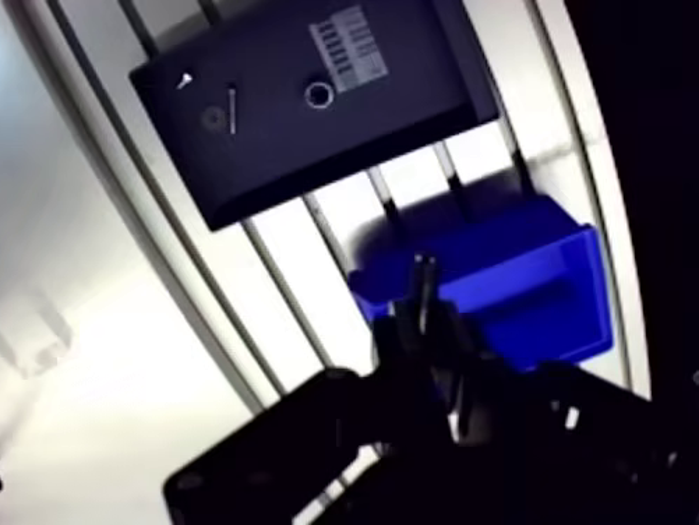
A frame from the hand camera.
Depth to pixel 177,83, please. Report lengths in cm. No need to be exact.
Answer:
33 centimetres
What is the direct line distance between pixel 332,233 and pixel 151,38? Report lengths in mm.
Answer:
196 millimetres
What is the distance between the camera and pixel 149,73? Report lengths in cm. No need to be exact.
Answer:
32 centimetres
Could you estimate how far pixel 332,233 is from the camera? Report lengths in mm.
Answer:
401 millimetres
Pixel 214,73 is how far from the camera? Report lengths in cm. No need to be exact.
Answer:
33 centimetres
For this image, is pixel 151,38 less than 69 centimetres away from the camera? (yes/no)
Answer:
Yes
